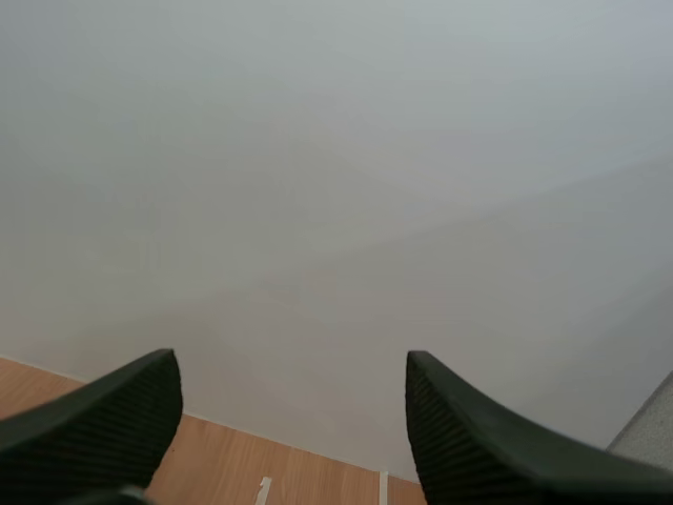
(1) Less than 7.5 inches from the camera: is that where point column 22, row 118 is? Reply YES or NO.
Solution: NO.
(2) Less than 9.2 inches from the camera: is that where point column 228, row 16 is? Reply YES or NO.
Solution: NO.
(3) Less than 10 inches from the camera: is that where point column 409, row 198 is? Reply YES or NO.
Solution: NO.
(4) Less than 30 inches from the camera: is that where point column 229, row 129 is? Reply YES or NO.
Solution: YES.
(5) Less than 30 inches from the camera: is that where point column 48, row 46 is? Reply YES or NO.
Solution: YES.
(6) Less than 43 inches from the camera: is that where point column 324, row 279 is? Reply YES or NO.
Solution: YES.
